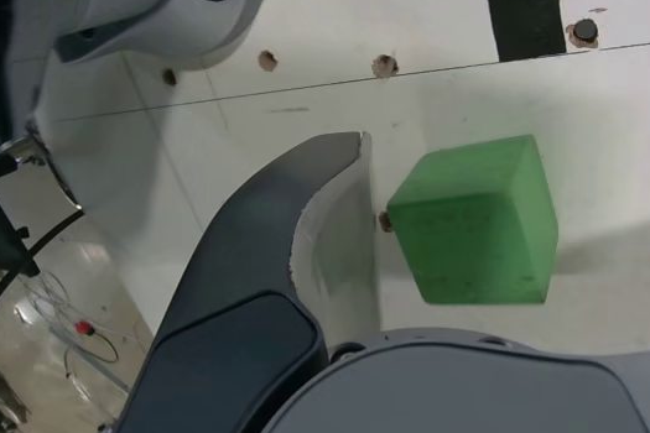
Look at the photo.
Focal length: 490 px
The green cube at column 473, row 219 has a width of 5.5 cm.
